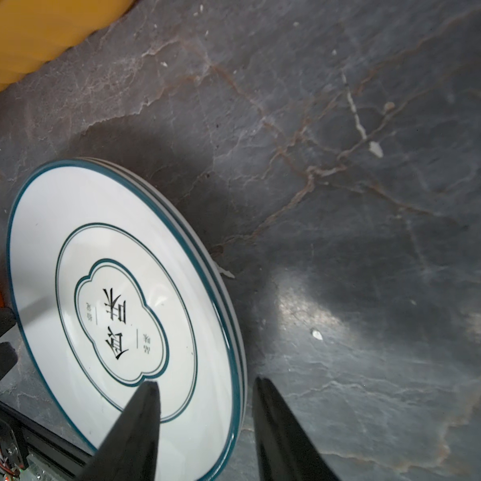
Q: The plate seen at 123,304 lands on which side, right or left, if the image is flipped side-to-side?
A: right
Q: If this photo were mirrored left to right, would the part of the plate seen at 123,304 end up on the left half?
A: no
